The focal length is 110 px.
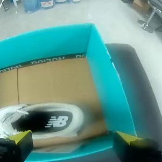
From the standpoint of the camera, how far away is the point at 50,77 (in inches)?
14.27

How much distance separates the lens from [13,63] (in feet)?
1.09

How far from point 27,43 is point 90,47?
0.18 metres

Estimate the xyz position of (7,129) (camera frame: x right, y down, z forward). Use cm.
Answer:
(-16.9, 10.9, 20.2)

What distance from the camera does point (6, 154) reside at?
0.05 m

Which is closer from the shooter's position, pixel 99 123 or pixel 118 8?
pixel 99 123

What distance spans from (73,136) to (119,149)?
0.23 m

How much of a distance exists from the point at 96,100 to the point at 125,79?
0.14 metres

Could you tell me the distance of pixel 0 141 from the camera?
0.06 m

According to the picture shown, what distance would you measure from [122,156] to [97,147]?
0.12 meters

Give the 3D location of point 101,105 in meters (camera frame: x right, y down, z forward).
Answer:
(0.062, 0.074, 0.334)

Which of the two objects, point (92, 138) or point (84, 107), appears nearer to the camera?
point (92, 138)

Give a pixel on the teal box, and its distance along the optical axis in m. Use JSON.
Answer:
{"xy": [30, 47], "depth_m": 0.291}

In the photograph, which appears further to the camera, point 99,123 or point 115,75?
point 99,123

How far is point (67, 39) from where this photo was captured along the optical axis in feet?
1.00

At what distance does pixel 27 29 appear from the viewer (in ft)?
4.85

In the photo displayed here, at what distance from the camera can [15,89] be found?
1.100ft

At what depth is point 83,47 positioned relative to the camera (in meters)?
0.35
